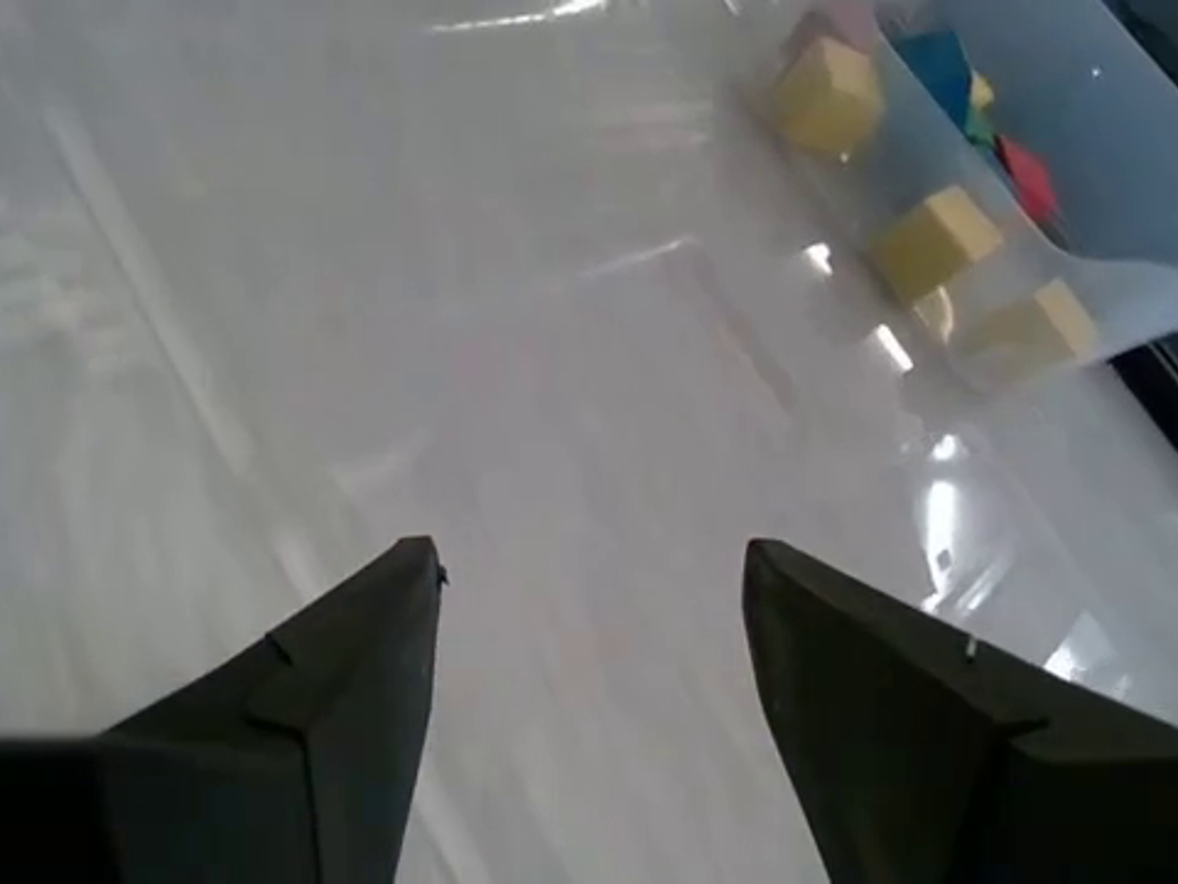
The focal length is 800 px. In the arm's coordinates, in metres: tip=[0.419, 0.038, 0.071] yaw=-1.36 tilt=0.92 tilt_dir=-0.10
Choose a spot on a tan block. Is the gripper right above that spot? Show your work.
Tan block: at (828, 101)
Spot straight below the gripper: (424, 686)
Error right in the picture ≈ 0.144 m
Error up in the picture ≈ 0.234 m
Picture right, in the arm's axes = (cos(yaw), sin(yaw)) = (cos(-1.36), sin(-1.36)) = (0.209, -0.978)
Picture up, in the arm's axes = (-sin(yaw), cos(yaw)) = (0.978, 0.209)
Move = error right × picture right + error up × picture up = 0.144 × (0.209, -0.978) + 0.234 × (0.978, 0.209) = (0.259, -0.092) m
New position = tip + move = (0.419, 0.038) + (0.259, -0.092) = (0.678, -0.054) m
Length of the move = √(0.259² + (-0.092)²) = 0.275 m
Lined up (within 0.02 m)? 0.275 ≥ 0.02, so no
